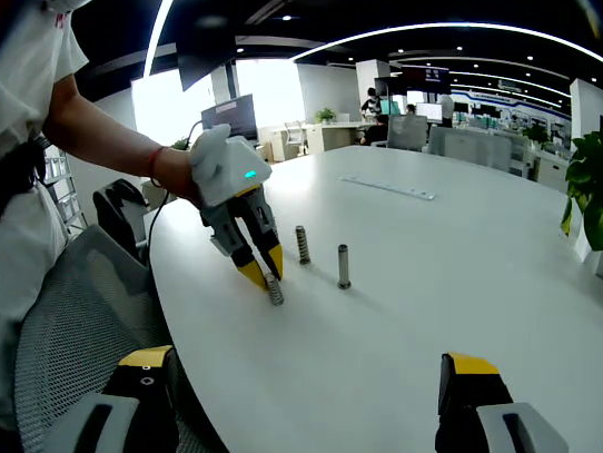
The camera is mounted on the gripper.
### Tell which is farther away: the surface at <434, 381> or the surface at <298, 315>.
The surface at <298, 315>

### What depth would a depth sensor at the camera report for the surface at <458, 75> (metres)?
4.169 metres

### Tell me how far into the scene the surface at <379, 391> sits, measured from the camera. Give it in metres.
0.158 metres

